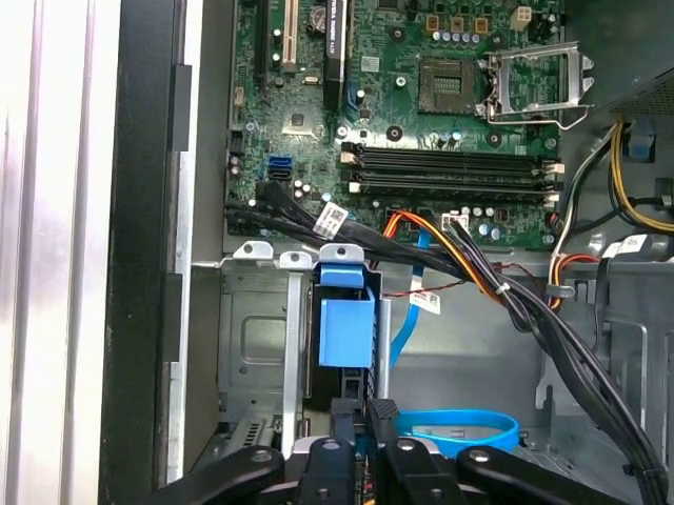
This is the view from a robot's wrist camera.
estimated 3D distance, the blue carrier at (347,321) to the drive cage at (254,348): 17.1 centimeters
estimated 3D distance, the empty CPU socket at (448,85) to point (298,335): 23.5 centimeters
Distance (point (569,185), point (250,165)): 24.1 centimeters
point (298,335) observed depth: 16.5 centimeters
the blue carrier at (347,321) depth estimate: 16.2 centimeters
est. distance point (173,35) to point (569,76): 26.8 centimeters
